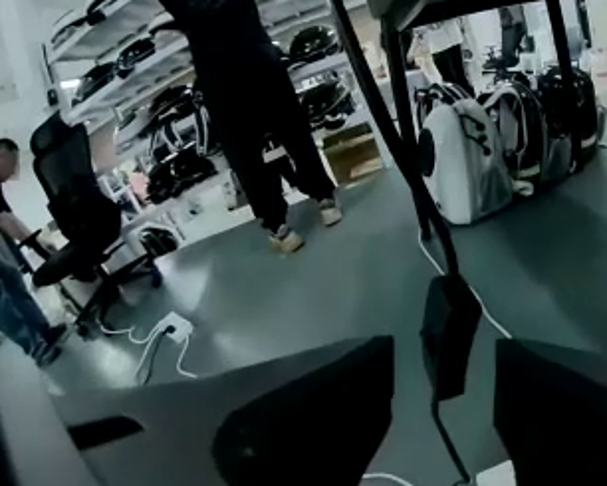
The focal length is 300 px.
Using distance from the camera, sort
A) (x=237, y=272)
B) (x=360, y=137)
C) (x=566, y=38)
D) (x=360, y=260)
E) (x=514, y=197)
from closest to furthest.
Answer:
(x=566, y=38) < (x=514, y=197) < (x=360, y=260) < (x=237, y=272) < (x=360, y=137)

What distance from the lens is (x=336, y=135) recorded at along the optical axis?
1.969 metres

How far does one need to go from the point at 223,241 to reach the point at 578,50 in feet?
13.933

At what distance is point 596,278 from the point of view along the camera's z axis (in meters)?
0.472

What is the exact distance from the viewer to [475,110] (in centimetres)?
77.0

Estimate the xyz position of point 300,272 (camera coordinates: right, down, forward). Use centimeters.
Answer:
(-1.3, 11.6, 123.8)

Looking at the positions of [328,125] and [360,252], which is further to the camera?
[328,125]

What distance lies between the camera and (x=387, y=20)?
59.0cm

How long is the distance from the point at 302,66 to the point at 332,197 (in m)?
0.772

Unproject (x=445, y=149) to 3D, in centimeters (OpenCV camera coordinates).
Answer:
(42.1, -28.8, 82.4)

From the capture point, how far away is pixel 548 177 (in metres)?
0.769

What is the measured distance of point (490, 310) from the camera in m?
0.610

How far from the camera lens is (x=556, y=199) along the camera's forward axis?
74.3 cm

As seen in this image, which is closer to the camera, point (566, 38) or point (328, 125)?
point (566, 38)

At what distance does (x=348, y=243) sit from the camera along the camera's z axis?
4.068ft

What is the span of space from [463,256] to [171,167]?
206.9 centimetres

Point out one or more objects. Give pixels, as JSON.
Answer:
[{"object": "standing person", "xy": [233, 52]}, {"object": "inline switch", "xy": [449, 336]}]

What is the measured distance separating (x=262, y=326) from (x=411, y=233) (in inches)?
24.19
